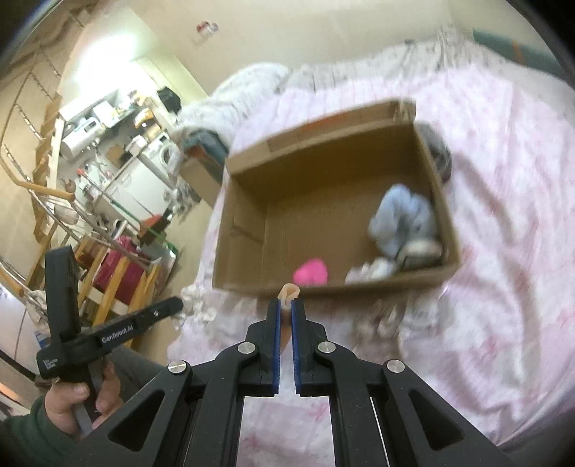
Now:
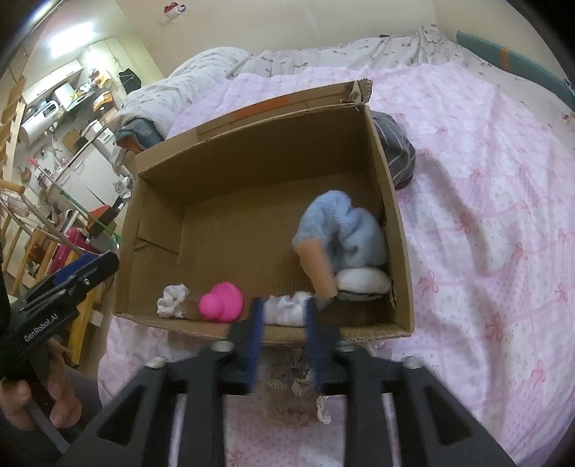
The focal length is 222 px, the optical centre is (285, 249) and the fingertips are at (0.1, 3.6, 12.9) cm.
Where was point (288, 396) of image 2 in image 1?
[374, 337]
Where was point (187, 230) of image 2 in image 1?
[270, 223]
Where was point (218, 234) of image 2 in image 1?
[300, 224]
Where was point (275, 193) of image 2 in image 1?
[347, 192]
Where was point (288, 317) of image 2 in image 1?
[369, 279]
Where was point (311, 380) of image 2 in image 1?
[392, 321]
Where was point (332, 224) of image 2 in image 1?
[401, 211]
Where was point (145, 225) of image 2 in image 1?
[239, 215]
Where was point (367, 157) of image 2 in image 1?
[417, 161]
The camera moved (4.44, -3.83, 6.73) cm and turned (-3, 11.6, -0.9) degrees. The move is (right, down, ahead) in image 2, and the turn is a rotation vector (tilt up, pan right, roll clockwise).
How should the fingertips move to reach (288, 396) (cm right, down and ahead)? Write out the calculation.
In image 1: (374, 337)
Lens distortion: too large to triangulate
Depth ≈ 15.2 cm
Right of the camera ≈ 0.2 cm
Down from the camera ≈ 12.0 cm
From the fingertips = (right, down, depth) - fingertips = (0.2, 12.0, 15.2) - (0.1, 3.6, 12.9) = (0.1, 8.4, 2.3) cm
Between the fingers? no
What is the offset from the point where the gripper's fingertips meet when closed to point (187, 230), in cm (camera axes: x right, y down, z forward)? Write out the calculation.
In image 1: (270, 223)
Lens distortion: too large to triangulate
Depth ≈ 31.0 cm
Right of the camera ≈ -14.8 cm
Down from the camera ≈ -2.8 cm
From the fingertips = (right, down, depth) - fingertips = (-14.8, -2.8, 31.0) - (0.1, 3.6, 12.9) = (-14.9, -6.4, 18.1) cm
Between the fingers? no
